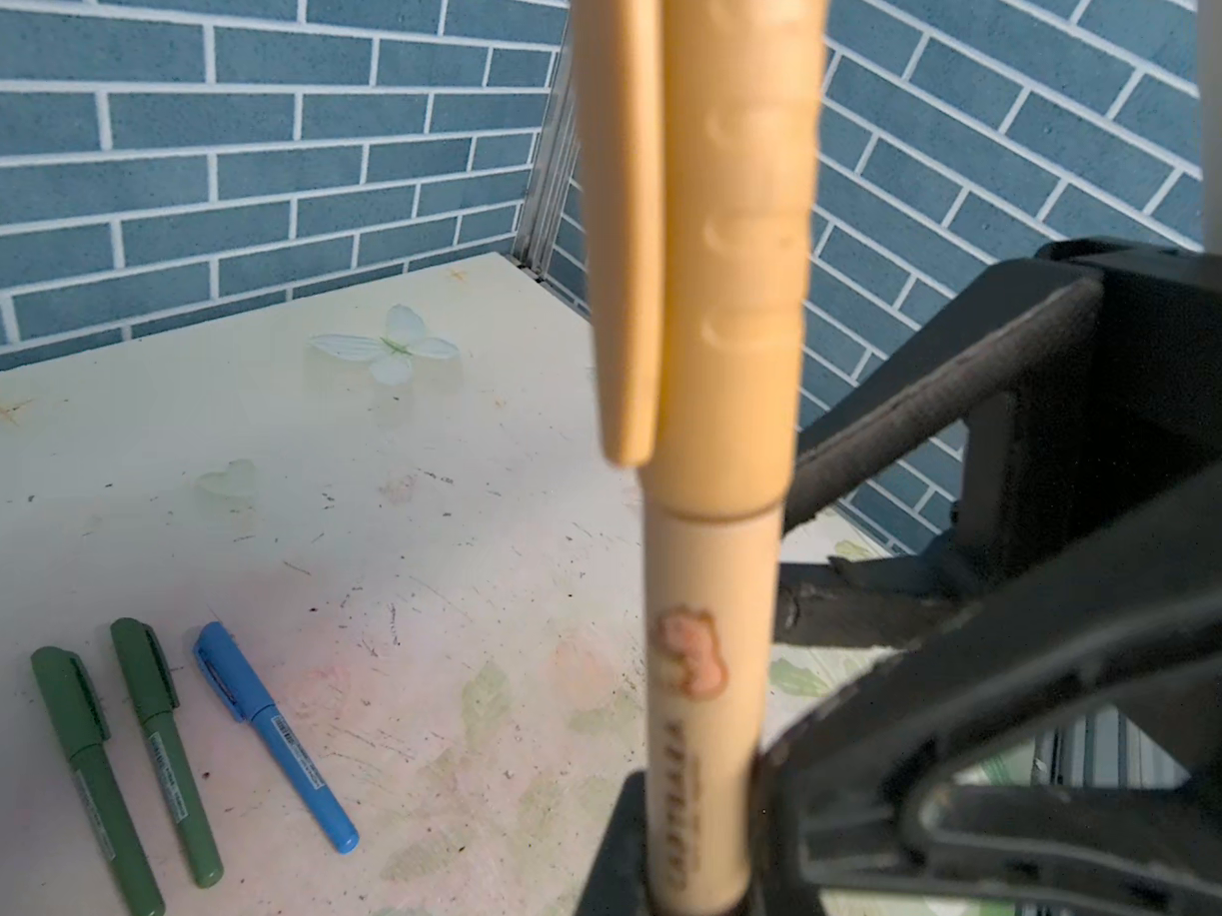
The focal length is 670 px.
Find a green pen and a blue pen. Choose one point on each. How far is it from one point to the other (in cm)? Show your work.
Green pen: at (141, 659), depth ≈ 34.1 cm
Blue pen: at (228, 671), depth ≈ 35.2 cm
Gap across the image ≈ 3.8 cm
Depth gap = 35.2 − 34.1 = 1.1 cm
Total distance = √(gap across the image² + depth gap²) = √(3.8² + 1.1²) = 4.0 cm
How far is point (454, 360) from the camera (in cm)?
61.3
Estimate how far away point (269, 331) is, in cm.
55.2
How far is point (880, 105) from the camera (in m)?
0.593
